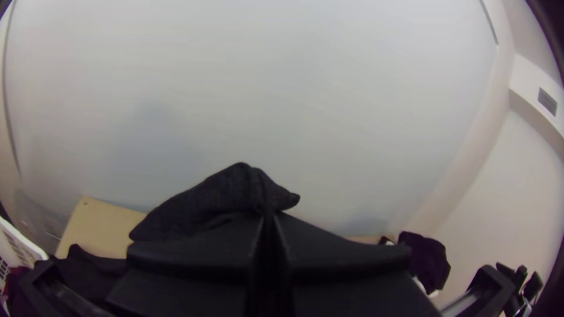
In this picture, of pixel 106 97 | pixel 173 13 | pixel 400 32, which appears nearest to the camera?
pixel 173 13

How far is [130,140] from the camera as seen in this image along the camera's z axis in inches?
14.47

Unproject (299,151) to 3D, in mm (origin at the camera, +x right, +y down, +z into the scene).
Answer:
(78, -26, 486)

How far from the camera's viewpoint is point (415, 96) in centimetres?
46.3

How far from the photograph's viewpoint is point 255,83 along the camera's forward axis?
37.0 cm

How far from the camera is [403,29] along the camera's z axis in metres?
0.340

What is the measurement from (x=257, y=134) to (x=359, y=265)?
16.06 inches

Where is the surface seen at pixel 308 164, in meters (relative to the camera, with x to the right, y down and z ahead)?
(0.105, 0.004, 0.515)

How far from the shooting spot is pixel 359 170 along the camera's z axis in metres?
0.575

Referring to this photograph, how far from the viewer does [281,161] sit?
0.491 m

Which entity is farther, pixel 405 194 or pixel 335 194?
pixel 405 194

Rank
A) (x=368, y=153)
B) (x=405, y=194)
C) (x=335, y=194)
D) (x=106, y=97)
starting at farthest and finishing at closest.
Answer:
(x=405, y=194)
(x=335, y=194)
(x=368, y=153)
(x=106, y=97)

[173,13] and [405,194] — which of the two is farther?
[405,194]

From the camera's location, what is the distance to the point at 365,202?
2.224ft

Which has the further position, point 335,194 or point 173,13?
point 335,194

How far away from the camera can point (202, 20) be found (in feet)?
0.908

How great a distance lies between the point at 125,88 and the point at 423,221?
1639mm

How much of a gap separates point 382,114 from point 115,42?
0.643 m

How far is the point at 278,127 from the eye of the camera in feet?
1.433

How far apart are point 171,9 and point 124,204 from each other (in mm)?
489

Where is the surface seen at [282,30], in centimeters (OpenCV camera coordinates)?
(2.7, -24.4, 31.8)

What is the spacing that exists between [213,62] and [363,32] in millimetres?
326

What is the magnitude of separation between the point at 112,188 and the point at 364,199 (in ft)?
2.626
